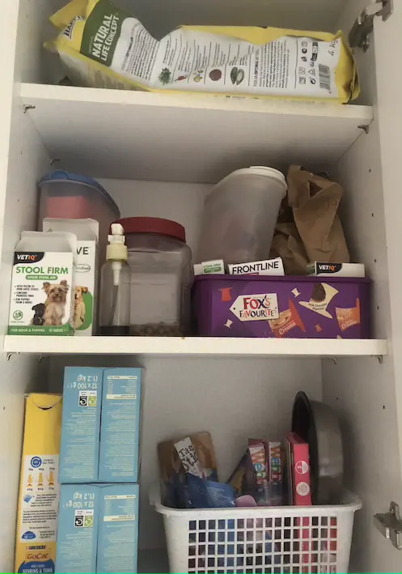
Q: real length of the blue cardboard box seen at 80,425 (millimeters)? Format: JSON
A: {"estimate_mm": 154}
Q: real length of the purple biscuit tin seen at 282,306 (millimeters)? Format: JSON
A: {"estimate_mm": 239}
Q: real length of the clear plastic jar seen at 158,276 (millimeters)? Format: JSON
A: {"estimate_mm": 164}
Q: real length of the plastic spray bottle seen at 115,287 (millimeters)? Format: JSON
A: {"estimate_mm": 150}
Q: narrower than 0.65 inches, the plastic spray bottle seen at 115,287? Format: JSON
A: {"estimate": false}
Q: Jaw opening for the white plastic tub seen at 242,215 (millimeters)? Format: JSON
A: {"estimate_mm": 112}
